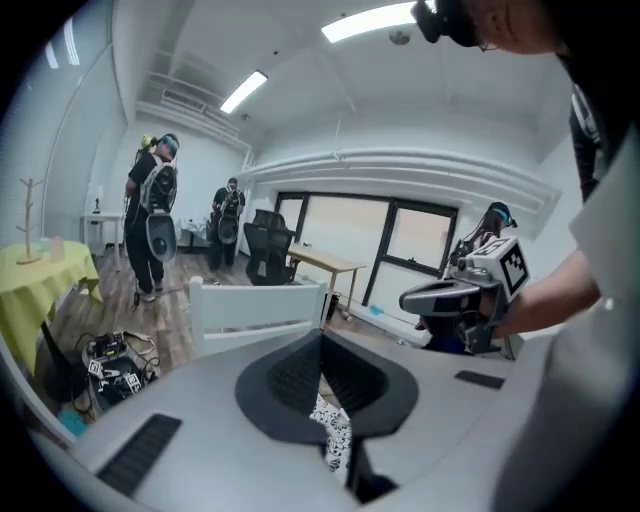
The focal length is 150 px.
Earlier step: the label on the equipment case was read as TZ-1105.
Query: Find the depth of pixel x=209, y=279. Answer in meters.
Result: 2.07 meters.
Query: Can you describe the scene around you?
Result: I'm in a white-walled room with a wood-look floor, ceiling lights and dark-framed windows, and several people are wearing headgear and carrying equipment. There is a round table with a yellow-green cloth on the left, a white chair back in front of me and a black office chair further off. Some gear with cables and black-and-white markers lies on the floor at the left.
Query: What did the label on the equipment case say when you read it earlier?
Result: TZ-1105
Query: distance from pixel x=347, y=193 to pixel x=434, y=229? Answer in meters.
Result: Best guess: 1.56 meters.
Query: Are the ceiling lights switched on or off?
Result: The ceiling lights are switched on.
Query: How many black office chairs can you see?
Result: One
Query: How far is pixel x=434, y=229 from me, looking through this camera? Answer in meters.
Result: Depth: 1.85 meters.
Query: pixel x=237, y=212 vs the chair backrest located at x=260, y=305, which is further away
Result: Looks like pixel x=237, y=212.
